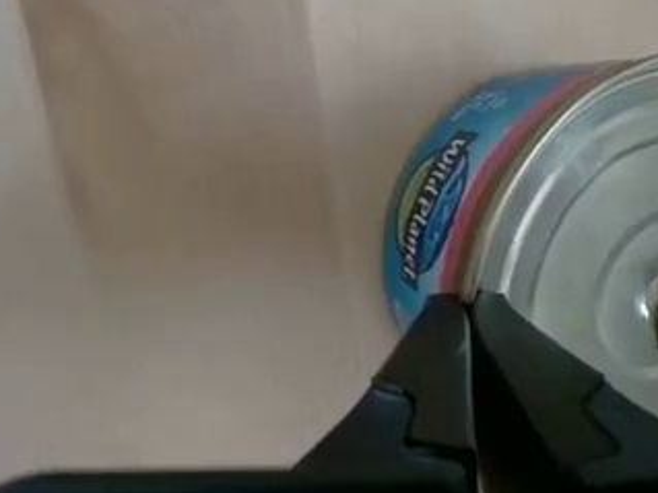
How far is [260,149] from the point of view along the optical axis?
0.413 feet

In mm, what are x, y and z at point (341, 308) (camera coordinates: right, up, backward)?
(3, -12, -138)

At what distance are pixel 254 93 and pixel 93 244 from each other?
0.04 metres

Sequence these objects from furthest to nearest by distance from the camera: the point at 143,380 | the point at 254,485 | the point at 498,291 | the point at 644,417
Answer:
1. the point at 143,380
2. the point at 498,291
3. the point at 644,417
4. the point at 254,485

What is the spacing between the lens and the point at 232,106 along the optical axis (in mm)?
122

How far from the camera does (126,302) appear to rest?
0.411 ft

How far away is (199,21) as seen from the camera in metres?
0.12

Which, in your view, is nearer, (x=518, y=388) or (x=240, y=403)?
(x=518, y=388)

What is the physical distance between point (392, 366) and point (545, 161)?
0.162 feet

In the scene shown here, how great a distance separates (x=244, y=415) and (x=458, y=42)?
8.6cm

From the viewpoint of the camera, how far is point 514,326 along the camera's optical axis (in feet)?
0.30

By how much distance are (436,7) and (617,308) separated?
6.7 cm

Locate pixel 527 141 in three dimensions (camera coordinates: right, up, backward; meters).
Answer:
(0.033, 0.018, -0.109)

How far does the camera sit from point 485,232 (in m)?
0.11

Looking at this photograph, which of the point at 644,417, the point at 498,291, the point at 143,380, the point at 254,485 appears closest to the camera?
the point at 254,485

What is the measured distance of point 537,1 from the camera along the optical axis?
0.13 meters

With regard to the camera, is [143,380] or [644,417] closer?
[644,417]

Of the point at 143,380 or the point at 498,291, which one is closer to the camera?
the point at 498,291

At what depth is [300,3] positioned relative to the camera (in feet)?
0.40

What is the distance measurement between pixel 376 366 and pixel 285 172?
0.150 ft

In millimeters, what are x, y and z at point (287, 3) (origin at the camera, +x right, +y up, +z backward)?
(-7, 44, -120)

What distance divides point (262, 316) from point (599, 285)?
0.06 metres

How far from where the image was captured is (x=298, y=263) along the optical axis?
13.3cm
